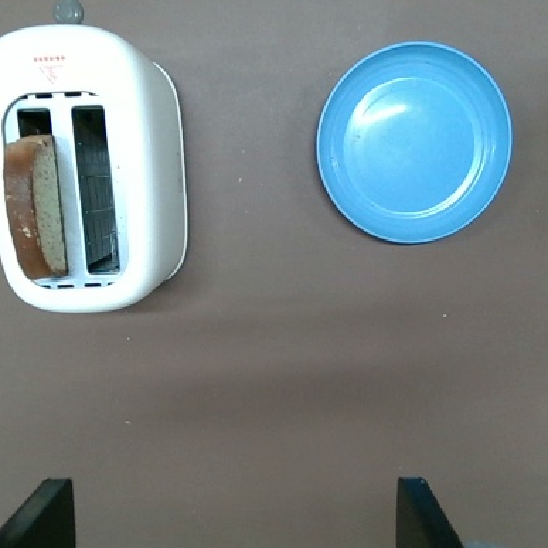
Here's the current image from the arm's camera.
the round blue plate at [414, 126] width (real): 19.6 cm
the bread slice at [30, 159] overall length: 9.8 cm
the bread slice at [30, 159]–the round blue plate at [414, 126] distance: 37.4 cm
